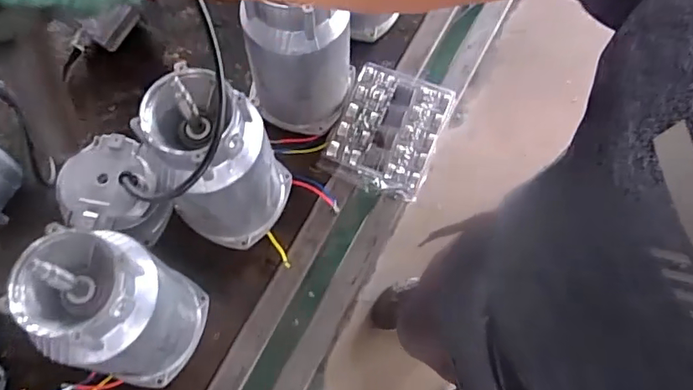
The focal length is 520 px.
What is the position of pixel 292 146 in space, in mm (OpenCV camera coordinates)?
(-72, -65, 693)

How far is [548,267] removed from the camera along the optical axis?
33.3 cm

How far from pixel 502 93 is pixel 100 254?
148.9cm

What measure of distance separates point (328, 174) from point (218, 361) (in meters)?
0.270

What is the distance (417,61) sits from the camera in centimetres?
76.4

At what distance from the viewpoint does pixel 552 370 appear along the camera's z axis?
348mm

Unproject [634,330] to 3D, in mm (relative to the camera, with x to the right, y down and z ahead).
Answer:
(141, 66, 262)

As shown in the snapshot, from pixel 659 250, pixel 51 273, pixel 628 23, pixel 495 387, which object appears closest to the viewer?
pixel 659 250

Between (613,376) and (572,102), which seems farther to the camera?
(572,102)

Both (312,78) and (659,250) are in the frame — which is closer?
(659,250)

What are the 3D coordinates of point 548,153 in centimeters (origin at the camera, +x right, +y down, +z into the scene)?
(63.4, -12.9, 168.0)

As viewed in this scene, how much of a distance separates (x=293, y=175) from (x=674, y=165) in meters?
0.495

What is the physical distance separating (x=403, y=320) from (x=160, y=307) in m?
0.519

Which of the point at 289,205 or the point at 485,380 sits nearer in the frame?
the point at 485,380

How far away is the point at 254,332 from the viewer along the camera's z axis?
0.622 meters

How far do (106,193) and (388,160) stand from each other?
13.76 inches

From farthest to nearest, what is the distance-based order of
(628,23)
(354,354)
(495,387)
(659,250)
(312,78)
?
(354,354)
(312,78)
(495,387)
(628,23)
(659,250)

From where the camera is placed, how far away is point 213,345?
0.611 meters

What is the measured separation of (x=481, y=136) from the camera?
5.493 feet

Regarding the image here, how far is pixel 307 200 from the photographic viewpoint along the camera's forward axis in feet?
2.190

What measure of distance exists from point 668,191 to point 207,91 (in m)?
0.393

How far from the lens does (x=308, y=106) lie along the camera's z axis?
2.132 feet

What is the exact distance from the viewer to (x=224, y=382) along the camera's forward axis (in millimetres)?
603
